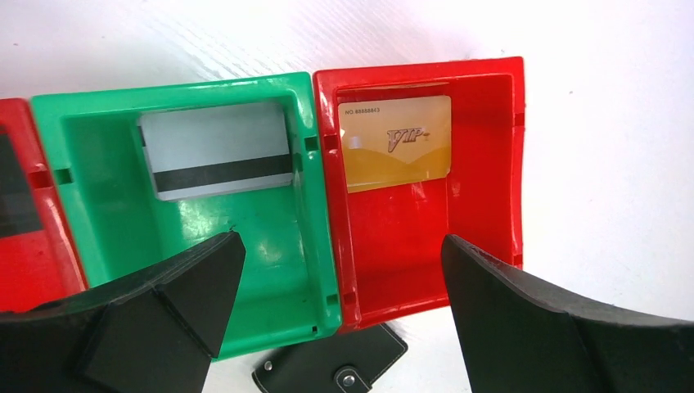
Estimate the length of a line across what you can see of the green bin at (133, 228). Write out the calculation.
True span ≈ 11.8 cm
Opposite edges: (74, 234), (325, 203)
Span in the image = sqrt((325 - 74)^2 + (234 - 203)^2) = 253 px
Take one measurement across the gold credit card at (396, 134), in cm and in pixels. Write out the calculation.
True span ≈ 6.1 cm
Opposite edges: (394, 100), (400, 184)
Span in the image = sqrt((400 - 394)^2 + (184 - 100)^2) = 84 px
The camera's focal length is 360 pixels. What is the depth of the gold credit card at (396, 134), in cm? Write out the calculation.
Distance = focal length * true span / span in the image = 360 * 6.1 / 84 = 26.1 cm
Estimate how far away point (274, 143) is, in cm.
23.5
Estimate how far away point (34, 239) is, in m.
0.227
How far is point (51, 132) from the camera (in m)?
0.152
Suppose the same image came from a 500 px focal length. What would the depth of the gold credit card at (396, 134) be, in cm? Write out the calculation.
Distance = focal length * true span / span in the image = 500 * 6.1 / 84 = 36.3 cm
